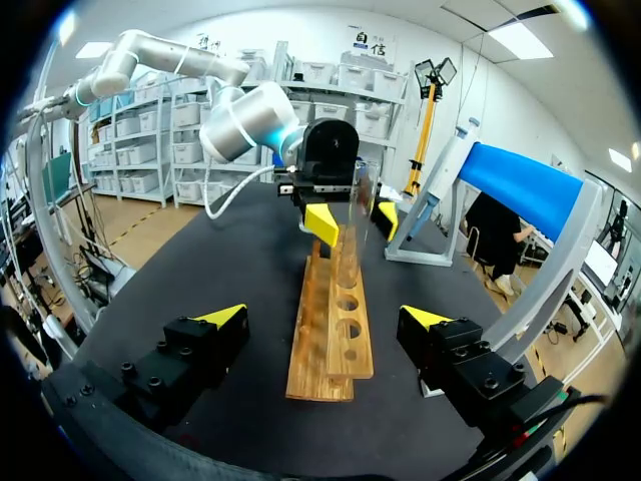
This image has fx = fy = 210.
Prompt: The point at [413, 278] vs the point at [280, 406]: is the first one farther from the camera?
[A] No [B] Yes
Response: [B] Yes

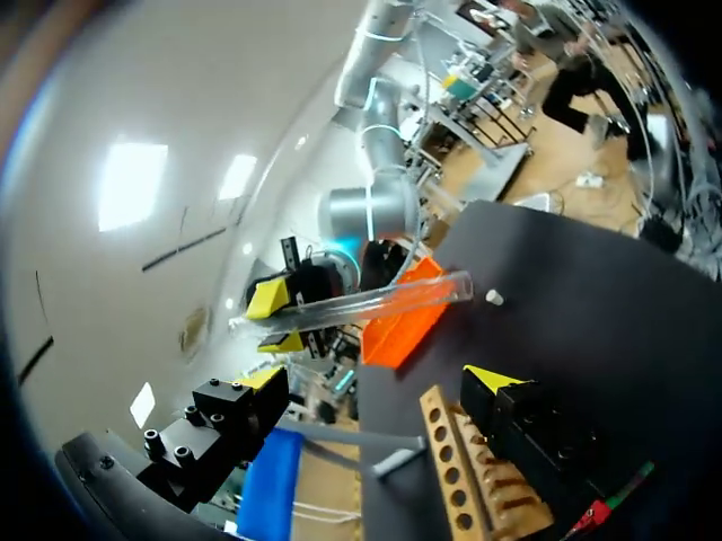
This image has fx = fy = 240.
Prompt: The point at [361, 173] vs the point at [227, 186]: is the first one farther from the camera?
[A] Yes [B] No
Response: [A] Yes

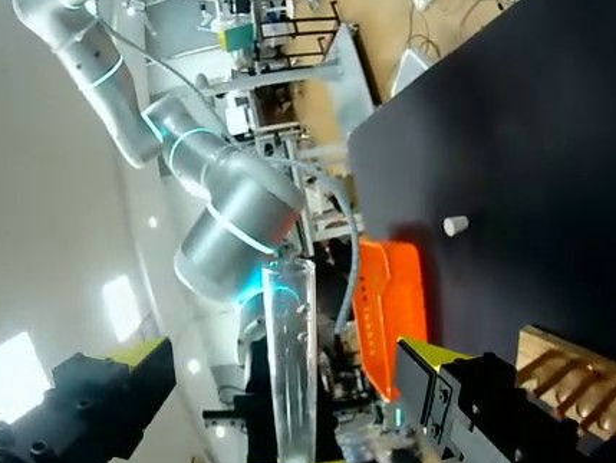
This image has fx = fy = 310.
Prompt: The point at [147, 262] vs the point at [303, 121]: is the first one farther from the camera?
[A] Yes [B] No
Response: [B] No

